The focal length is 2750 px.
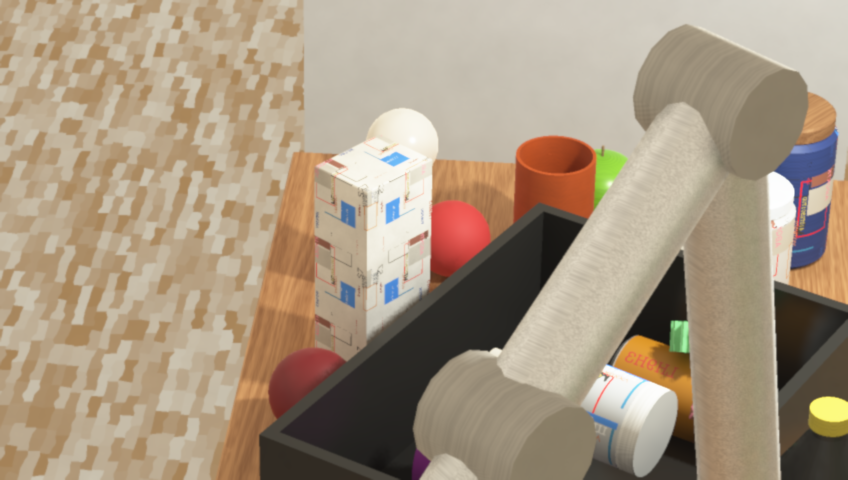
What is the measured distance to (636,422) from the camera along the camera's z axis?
200.9cm

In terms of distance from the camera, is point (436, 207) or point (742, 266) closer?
point (742, 266)

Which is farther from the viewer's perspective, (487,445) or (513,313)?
(513,313)

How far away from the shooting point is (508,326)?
2.279 meters

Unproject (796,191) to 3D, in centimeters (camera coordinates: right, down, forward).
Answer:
(32.2, -4.2, 237.9)

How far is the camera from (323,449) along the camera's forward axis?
206.3 centimetres

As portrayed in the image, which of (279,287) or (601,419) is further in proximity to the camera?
(279,287)

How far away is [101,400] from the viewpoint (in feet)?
12.037

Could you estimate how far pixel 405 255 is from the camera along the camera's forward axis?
7.260ft

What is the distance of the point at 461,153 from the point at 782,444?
800 mm

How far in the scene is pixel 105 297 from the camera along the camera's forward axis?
3.887 metres

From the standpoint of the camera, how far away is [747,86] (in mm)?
1516

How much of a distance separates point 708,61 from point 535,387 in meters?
0.214

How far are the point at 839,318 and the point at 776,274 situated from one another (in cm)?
18.9

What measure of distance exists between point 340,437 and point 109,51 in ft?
8.304

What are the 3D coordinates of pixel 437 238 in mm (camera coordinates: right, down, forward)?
(12, -1, 2368)

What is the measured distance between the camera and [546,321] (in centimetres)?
148.8
